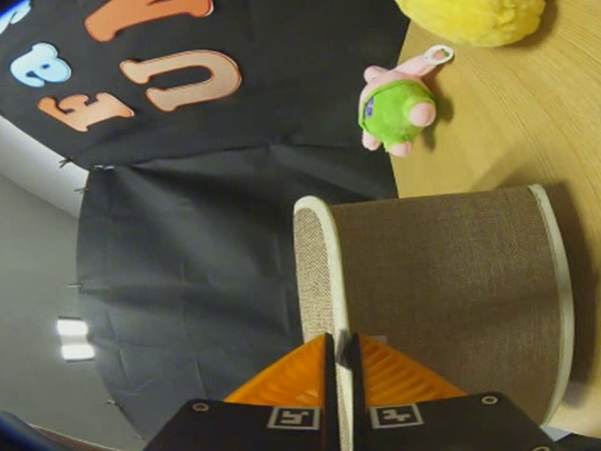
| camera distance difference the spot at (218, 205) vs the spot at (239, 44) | 47 cm |
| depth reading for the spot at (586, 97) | 12 cm |
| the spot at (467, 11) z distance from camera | 14 cm |
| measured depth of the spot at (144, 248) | 96 cm |
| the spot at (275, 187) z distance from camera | 105 cm |
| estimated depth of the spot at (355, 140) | 97 cm |
